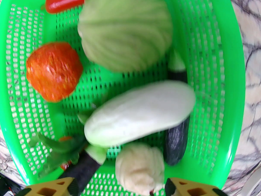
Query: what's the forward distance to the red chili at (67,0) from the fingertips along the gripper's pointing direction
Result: Approximately 138 mm.
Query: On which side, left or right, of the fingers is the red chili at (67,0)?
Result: Confirmed: left.
